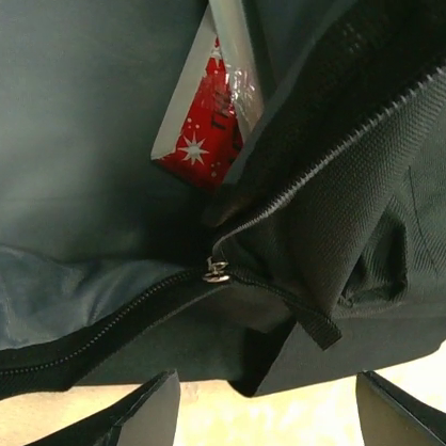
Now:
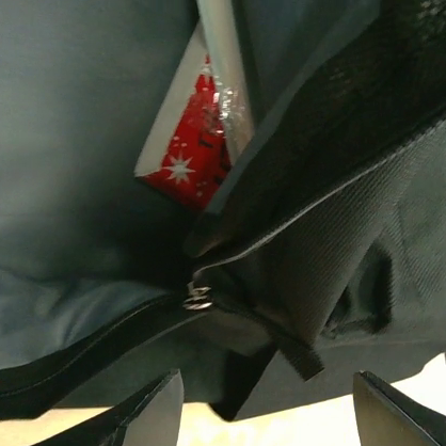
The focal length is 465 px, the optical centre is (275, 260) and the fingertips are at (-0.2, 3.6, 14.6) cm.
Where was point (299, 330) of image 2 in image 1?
[316, 298]
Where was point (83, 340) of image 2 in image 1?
[107, 317]
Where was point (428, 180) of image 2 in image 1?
[438, 150]
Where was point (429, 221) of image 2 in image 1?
[440, 191]
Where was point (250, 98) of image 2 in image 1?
[260, 78]
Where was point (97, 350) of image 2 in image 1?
[121, 325]
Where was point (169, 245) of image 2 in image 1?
[186, 227]
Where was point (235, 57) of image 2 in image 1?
[244, 38]
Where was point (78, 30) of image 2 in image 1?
[90, 18]
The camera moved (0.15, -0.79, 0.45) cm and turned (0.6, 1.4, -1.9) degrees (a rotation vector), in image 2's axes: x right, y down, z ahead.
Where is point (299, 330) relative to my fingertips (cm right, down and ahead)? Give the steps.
Same point in image 1: (316, 298)
Lens distortion: small
Without the rotation = (316, 298) rotated by (-0.6, -1.4, 1.9) degrees = (303, 304)
Parallax in y = 304 − 330 = -26 px
Pixels from centre = 304 − 260 = 44 px
Depth = (focal length × move down − pixels from centre × move ahead) / parallax = (465 × (-0.79) − 44 × 0.45) / (-26) = (-367.35 − 19.8) / (-26) = -387.15 / (-26) = 14.9 cm
Right of the camera = (x − centre x) × depth / focal length = (299 − 275) × 14.9 / 465 = 0.8 cm
Down from the camera = (y − centre y) × depth / focal length = (330 − 260) × 14.9 / 465 = 2.2 cm
From the fingertips = (right, down, depth) − fingertips = (0.8, 2.2, 14.9) − (-0.2, 3.6, 14.6) = (1.0, -1.4, 0.3) cm
If I closed now, would that point be between the fingertips? maybe
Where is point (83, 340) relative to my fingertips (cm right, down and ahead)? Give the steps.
Same point in image 1: (107, 317)
Lens distortion: small
Without the rotation = (107, 317) rotated by (-0.6, -1.4, 1.9) degrees = (92, 317)
Parallax in y = 317 − 340 = -23 px
Pixels from centre = 317 − 260 = 57 px
Depth = (focal length × move down − pixels from centre × move ahead) / parallax = (465 × (-0.79) − 57 × 0.45) / (-23) = (-367.35 − 25.65) / (-23) = -393 / (-23) = 17.1 cm
Right of the camera = (x − centre x) × depth / focal length = (83 − 275) × 17.1 / 465 = -7.1 cm
Down from the camera = (y − centre y) × depth / focal length = (340 − 260) × 17.1 / 465 = 2.9 cm
From the fingertips = (right, down, depth) − fingertips = (-7.1, 2.9, 17.1) − (-0.2, 3.6, 14.6) = (-6.9, -0.7, 2.5) cm
If I closed now, would that point be between the fingertips? no
